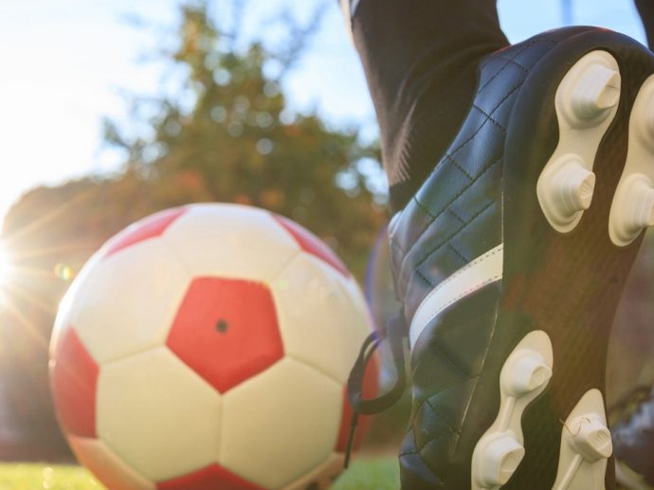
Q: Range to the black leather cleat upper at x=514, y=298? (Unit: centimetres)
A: Somewhere near 43 cm.
